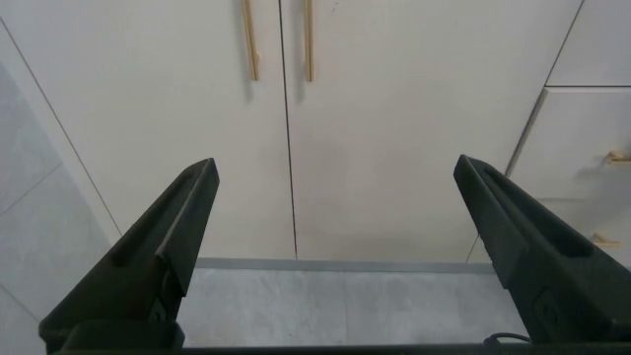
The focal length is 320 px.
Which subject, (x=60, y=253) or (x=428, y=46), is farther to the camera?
(x=60, y=253)

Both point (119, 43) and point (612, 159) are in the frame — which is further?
point (612, 159)

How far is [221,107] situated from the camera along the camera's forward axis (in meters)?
0.501

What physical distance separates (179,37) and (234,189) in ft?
0.893

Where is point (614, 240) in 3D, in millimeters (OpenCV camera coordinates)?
(656, 125, 681)

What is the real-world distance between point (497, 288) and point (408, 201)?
421 millimetres

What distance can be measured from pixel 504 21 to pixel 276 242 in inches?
21.65

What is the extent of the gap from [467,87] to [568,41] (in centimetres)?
13.8

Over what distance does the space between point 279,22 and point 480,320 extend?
0.768m

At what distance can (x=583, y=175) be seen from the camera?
57.3cm

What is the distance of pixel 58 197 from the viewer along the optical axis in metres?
0.551

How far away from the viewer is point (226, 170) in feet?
1.889

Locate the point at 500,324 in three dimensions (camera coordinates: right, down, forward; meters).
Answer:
(0.440, 0.334, 0.739)

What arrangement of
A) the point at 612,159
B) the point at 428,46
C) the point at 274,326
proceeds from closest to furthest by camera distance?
the point at 428,46
the point at 612,159
the point at 274,326

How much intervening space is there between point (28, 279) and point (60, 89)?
309 millimetres

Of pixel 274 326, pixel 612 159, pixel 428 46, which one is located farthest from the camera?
pixel 274 326

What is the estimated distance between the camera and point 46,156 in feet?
1.725

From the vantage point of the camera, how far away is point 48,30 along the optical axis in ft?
1.438

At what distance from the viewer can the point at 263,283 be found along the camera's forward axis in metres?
0.819

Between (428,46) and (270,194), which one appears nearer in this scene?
(428,46)

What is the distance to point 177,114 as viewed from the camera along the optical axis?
1.676 feet

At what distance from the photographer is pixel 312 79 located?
46.8cm

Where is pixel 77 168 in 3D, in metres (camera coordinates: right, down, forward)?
(-0.427, -0.027, 0.573)
